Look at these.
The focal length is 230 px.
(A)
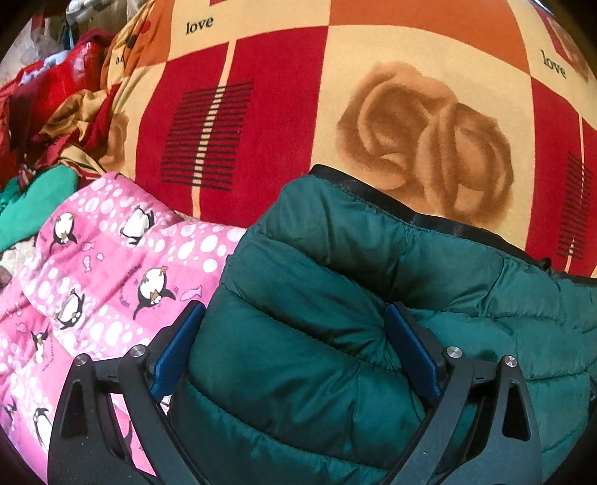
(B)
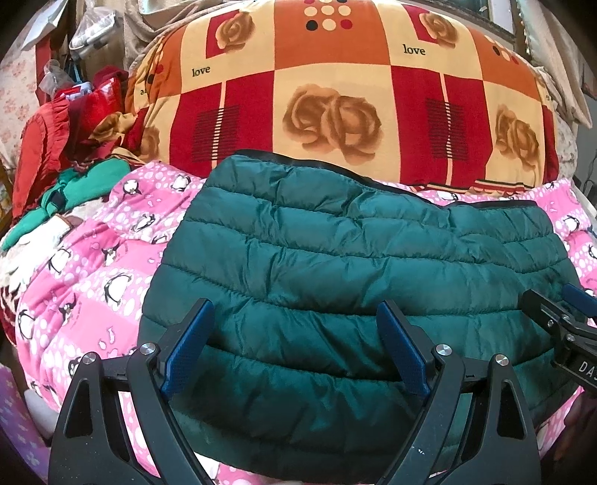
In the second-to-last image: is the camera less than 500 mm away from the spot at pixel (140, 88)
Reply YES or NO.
YES.

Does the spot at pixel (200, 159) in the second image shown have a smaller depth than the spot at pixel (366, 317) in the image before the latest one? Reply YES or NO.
NO.

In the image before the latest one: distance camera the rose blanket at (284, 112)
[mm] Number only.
212

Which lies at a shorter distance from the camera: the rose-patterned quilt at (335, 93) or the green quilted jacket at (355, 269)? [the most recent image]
green quilted jacket

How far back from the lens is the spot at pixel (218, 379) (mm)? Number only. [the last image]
103

